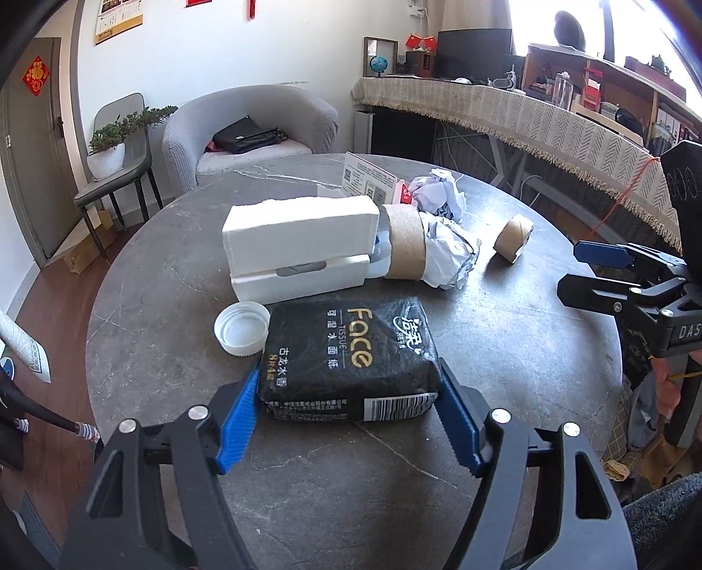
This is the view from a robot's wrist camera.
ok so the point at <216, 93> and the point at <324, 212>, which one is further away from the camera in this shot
the point at <216, 93>

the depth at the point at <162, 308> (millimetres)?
147 mm

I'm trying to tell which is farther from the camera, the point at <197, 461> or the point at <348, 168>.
the point at <348, 168>

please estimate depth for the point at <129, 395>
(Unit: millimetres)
101 mm

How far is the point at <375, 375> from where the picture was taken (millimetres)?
95 mm

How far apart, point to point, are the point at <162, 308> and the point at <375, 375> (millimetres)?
145 mm

